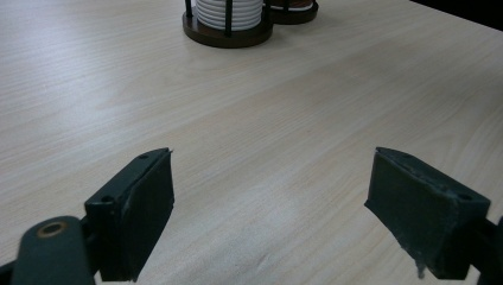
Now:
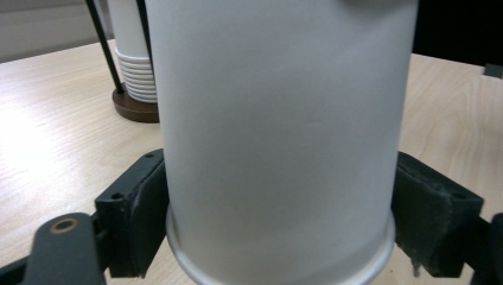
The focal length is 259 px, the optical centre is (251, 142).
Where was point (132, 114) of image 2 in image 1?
[199, 36]
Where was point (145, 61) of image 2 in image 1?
out of view
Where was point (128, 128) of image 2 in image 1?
[193, 49]
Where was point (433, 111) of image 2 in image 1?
[474, 85]
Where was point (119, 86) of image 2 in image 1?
[189, 9]
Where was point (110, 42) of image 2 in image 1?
out of view
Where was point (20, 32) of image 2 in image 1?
out of view
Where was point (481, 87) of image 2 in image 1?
out of view
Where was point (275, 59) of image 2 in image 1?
out of view
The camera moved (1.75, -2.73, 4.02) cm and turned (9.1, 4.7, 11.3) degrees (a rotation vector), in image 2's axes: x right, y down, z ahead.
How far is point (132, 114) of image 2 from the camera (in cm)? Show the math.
In image 1: (199, 36)
Lens distortion: small
With the camera's turn undone = (199, 36) rotated by (-9.1, -4.7, -11.3) degrees = (164, 93)
Shift in x = 164 - 132 = 32 px
Pixels from centre = 164 - 251 = -87 px
Depth = (focal length × move right - pixels from centre × move ahead) / shift = (259 × 1.75 - (-87) × 4.02) / 32 = (453.25 - (-349.74)) / 32 = 802.99 / 32 = 25.1 cm
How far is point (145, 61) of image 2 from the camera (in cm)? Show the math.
In image 1: out of view, so can't triangulate
Estimated depth ≈ 22.5 cm
